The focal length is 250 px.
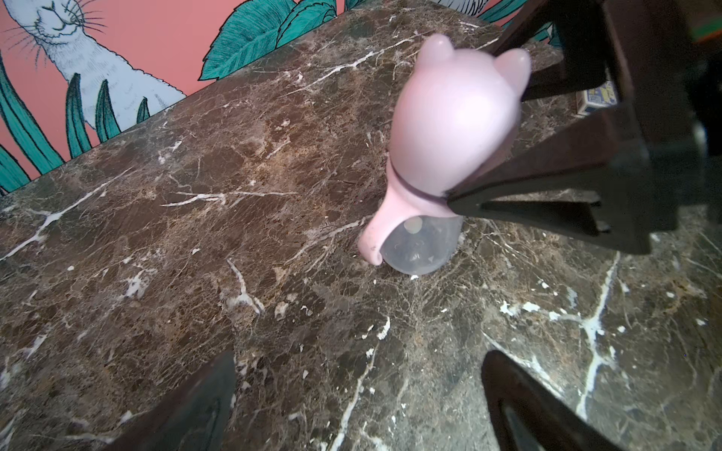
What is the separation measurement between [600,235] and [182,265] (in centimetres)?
33.7

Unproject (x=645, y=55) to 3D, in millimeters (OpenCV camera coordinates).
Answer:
(88, -46, 76)

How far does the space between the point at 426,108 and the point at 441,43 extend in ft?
0.10

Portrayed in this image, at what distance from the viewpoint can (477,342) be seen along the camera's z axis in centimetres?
23.0

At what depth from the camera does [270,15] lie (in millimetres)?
485

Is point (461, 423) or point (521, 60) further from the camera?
point (461, 423)

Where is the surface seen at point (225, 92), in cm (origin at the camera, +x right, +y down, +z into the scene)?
(-21.5, -19.6, 42.1)

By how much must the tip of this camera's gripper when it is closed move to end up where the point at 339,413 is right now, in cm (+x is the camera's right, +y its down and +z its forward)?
(-1.2, 10.0, 11.3)

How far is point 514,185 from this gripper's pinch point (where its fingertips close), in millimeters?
90

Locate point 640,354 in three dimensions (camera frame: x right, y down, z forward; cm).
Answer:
(24.9, 11.1, 22.1)

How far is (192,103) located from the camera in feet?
1.34

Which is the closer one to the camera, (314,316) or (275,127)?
(314,316)

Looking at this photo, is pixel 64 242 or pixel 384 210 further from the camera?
pixel 64 242

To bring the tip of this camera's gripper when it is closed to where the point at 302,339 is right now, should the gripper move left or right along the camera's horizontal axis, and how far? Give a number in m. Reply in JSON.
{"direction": "left", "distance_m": 0.049}

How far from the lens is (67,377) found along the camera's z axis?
226mm

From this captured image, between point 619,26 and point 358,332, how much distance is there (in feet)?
0.78

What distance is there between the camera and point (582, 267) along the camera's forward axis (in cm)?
26.0

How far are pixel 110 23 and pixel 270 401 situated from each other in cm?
48.9

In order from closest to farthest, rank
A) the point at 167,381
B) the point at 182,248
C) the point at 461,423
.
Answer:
the point at 461,423
the point at 167,381
the point at 182,248

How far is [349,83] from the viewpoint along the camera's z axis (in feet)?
1.39

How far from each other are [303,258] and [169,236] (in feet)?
0.53

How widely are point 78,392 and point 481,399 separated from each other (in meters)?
0.35

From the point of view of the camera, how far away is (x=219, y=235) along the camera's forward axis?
29.2cm

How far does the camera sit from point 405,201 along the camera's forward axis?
0.503ft

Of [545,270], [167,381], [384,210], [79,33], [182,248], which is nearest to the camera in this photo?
[384,210]

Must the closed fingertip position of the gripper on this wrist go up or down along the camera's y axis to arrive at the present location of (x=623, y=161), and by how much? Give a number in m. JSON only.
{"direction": "up", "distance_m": 0.065}

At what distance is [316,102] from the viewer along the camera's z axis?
0.40m
